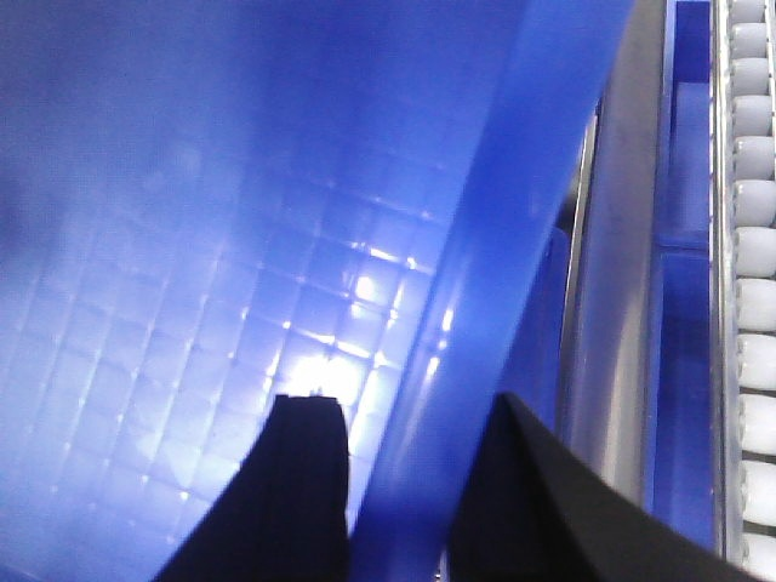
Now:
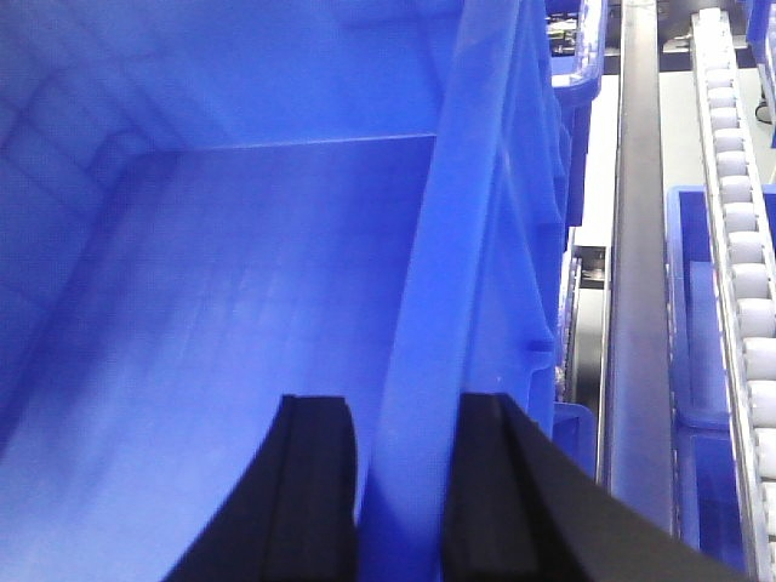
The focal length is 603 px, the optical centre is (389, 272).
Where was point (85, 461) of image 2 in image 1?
[42, 256]
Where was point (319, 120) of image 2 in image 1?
out of view
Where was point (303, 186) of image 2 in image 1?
out of view
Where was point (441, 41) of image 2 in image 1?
out of view
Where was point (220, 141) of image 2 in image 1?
out of view
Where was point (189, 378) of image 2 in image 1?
[144, 165]
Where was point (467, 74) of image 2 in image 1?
out of view
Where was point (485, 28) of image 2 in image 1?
out of view
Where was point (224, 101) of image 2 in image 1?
out of view
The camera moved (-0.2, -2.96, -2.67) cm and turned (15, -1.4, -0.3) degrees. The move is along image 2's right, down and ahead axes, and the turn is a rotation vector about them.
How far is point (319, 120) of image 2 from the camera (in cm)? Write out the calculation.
Same point in image 1: out of view, so can't triangulate
Depth by eye ≈ 36.2 cm
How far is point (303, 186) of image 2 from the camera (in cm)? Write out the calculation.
Same point in image 1: out of view, so can't triangulate
Depth by eye ≈ 36.4 cm
